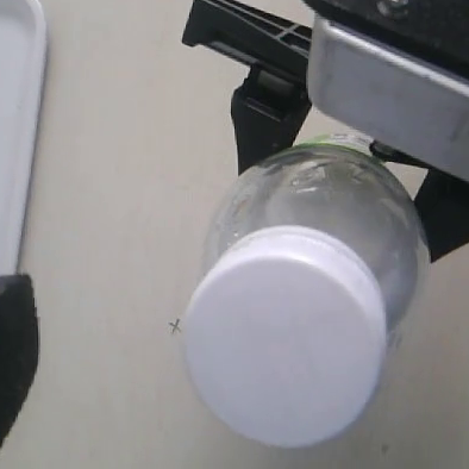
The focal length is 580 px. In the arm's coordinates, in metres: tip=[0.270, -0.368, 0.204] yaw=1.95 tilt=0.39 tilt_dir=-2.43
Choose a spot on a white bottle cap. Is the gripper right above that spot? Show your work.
White bottle cap: pixel (285, 339)
Where the gripper would land: (275, 322)
Gap right in the image ≈ 0.004 m
Gap up in the image ≈ 0.001 m
Image right, in the arm's axes = (cos(yaw), sin(yaw)) = (cos(1.95), sin(1.95)) = (-0.370, 0.929)
Image up, in the arm's axes = (-sin(yaw), cos(yaw)) = (-0.929, -0.370)
Move = gap right * image right + gap up * image up = 0.004 * (-0.370, 0.929) + 0.001 * (-0.929, -0.370) = (-0.002, 0.003) m
Target = tip + move = (0.270, -0.368) + (-0.002, 0.003) = (0.268, -0.365) m
Length of the move = sqrt((-0.002)^2 + 0.003^2) = 0.004 m
Lined up (within 0.02 m)? 0.004 < 0.02, so yes
